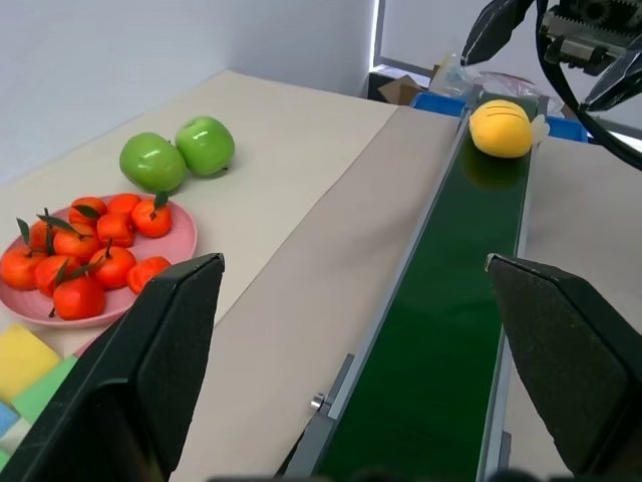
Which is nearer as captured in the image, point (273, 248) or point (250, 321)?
point (250, 321)

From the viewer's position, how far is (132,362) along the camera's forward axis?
0.060m

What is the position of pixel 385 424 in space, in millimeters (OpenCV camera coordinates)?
(38, 105, 227)

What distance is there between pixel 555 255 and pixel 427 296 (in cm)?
21.5

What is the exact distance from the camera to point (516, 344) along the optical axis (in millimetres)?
89

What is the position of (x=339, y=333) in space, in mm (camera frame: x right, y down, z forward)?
(17, 80, 346)

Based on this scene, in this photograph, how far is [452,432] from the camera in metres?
0.224

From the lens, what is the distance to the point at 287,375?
31.7cm

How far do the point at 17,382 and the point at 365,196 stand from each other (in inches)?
15.29

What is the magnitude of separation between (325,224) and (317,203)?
43 mm

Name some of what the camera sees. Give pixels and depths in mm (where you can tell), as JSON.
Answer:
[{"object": "toy", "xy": [501, 127], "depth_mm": 436}, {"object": "belt", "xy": [441, 332]}]

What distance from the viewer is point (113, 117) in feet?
2.089

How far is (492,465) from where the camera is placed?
20.9 cm

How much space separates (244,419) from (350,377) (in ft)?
0.316

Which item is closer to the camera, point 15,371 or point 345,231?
point 15,371

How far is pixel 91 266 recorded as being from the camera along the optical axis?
353mm

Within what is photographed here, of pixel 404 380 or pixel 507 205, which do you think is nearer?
pixel 404 380

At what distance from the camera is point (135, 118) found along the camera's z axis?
0.673m
